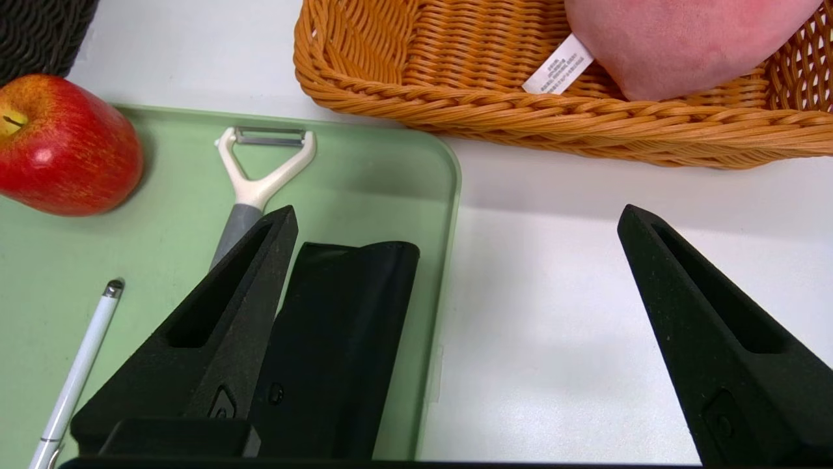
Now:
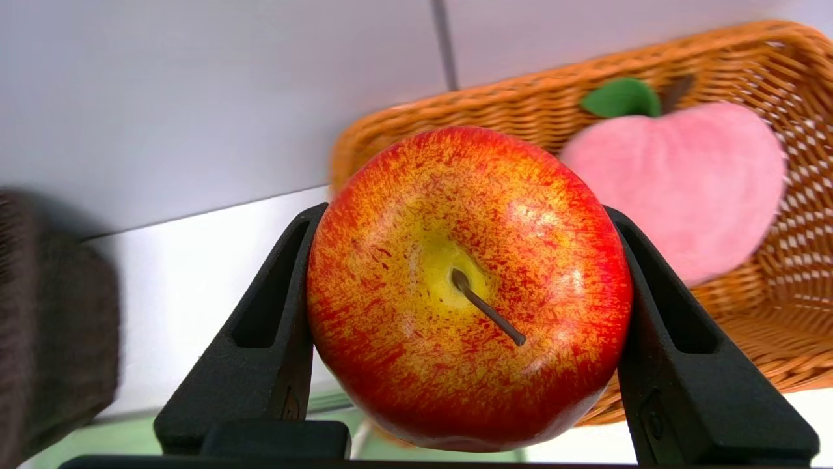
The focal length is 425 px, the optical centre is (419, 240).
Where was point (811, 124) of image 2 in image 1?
out of view
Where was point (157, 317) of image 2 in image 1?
[132, 27]
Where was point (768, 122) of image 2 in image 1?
out of view
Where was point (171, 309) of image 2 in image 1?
[149, 24]
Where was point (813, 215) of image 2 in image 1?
out of view
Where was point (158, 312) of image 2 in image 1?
[134, 23]
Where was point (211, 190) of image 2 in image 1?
out of view
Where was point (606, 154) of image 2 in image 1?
out of view
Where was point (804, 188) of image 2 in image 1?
out of view
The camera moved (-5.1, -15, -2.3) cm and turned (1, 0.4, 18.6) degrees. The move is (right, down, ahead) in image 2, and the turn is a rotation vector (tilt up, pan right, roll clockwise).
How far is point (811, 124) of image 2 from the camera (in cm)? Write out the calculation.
Same point in image 1: out of view, so can't triangulate
Depth by eye: about 24.0 cm
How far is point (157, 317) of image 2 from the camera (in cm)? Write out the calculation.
Same point in image 1: (132, 27)
Lens distortion: small
Corrected for the turn = (132, 27) rotated by (-1, -0.4, -18.6) degrees = (78, 138)
Shift in y = 138 - 317 = -179 px
Pixels from centre = 138 - 240 = -102 px
Depth = (focal length * move down - pixels from centre * move ahead) / shift = (425 * (-15) - (-102) * (-2.3)) / (-179) = (-6375 - 234.6) / (-179) = -6609.6 / (-179) = 36.9 cm
